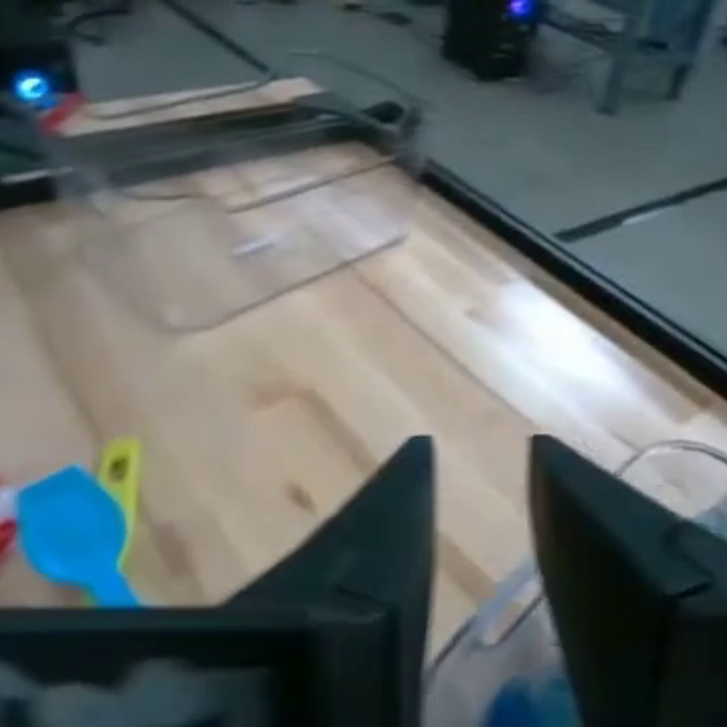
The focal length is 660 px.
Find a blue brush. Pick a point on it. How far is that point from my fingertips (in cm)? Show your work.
Where the fingertips would meet: at (495, 470), depth ≈ 10.9 cm
Blue brush: at (69, 513), depth ≈ 27.8 cm
Forward = object depth - fingertip depth = 27.8 - 10.9 = 16.9 cm
Right of the fingertips ≈ -16.5 cm
Down from the fingertips ≈ 4.8 cm
Distance = √(forward² + right² + down²) = √(16.9² + (-16.5)² + 4.8²) = 24.1 cm
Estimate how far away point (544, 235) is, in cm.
54.9
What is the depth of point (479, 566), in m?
0.32
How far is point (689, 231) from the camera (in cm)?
238.1
